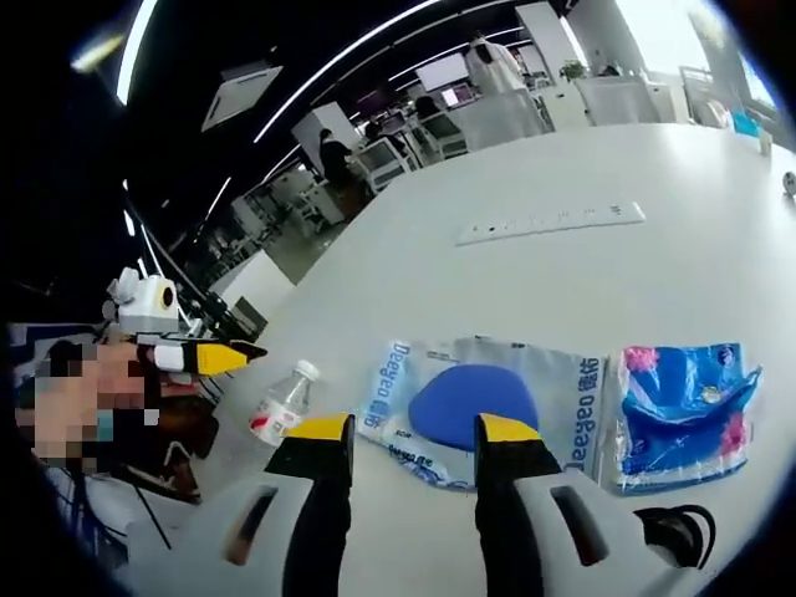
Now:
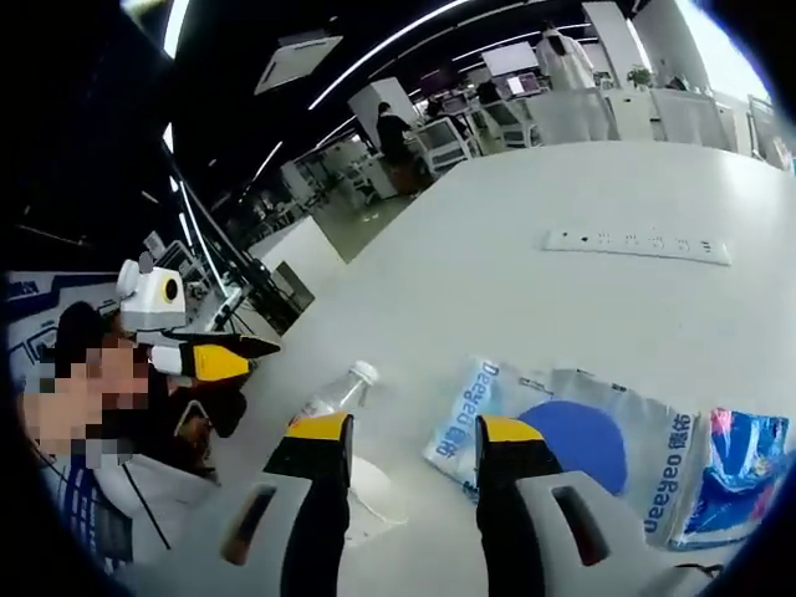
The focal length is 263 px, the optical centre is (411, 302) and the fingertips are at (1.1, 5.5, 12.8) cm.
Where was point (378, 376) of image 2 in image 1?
[318, 372]
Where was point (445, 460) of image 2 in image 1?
[372, 430]
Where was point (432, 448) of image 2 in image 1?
[360, 421]
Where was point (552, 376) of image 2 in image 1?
[455, 345]
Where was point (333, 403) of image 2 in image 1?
[282, 399]
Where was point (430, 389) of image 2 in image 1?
[359, 375]
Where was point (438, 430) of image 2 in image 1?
[363, 405]
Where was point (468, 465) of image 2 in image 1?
[391, 431]
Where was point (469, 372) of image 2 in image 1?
[385, 354]
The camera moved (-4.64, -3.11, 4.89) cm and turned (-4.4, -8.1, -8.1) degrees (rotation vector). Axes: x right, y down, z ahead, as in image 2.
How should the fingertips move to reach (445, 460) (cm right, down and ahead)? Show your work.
In image 1: (372, 430)
Lens distortion: too large to triangulate
Depth by eye ~ 18.4 cm
Right of the camera ~ 2.8 cm
Down from the camera ~ 12.8 cm
Offset = (right, down, depth) - fingertips = (2.8, 12.8, 18.4) - (1.1, 5.5, 12.8) = (1.7, 7.3, 5.6) cm
Between the fingers? no
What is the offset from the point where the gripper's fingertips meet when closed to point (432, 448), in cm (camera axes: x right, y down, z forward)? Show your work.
In image 1: (360, 421)
Lens distortion: too large to triangulate
Depth by eye ~ 19.3 cm
Right of the camera ~ 1.7 cm
Down from the camera ~ 12.0 cm
Offset = (right, down, depth) - fingertips = (1.7, 12.0, 19.3) - (1.1, 5.5, 12.8) = (0.6, 6.5, 6.5) cm
Between the fingers? no
